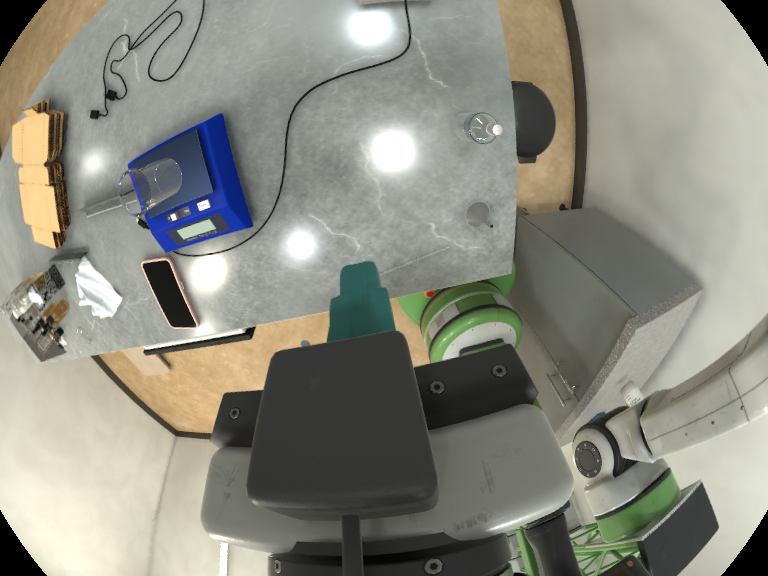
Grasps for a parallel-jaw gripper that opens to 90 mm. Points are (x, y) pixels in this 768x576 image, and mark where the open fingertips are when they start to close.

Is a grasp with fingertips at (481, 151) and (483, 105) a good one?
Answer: Yes

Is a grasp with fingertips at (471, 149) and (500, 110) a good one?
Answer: Yes

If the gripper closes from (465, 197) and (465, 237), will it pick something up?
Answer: No

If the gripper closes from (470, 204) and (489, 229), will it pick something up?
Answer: Yes

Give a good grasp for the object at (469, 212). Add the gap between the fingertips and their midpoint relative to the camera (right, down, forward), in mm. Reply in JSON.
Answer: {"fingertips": [[478, 196], [482, 237]], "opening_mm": 64, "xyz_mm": [137, -100, 355]}

